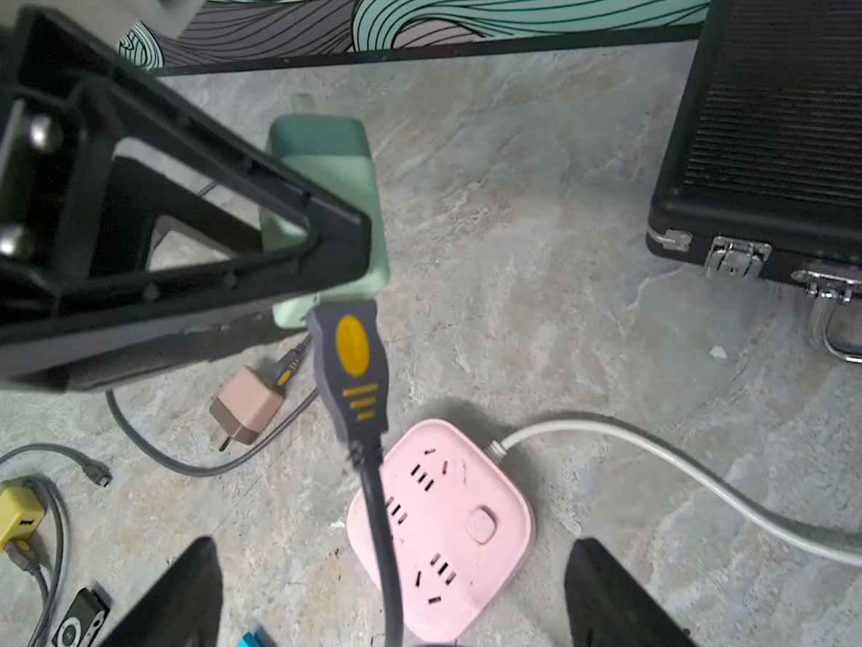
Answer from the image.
**Verify: TCP axis passes within 3 cm of the yellow-marked plug at (x=350, y=371).**
yes

**Estimate the sideways and vertical offset of the green charger adapter at (x=350, y=170) from the gripper's line of sight.**
left 1.0 cm, up 5.7 cm

**How far does the hand need to go straight ahead to be even with the green charger adapter at (x=350, y=170)?**
6.5 cm

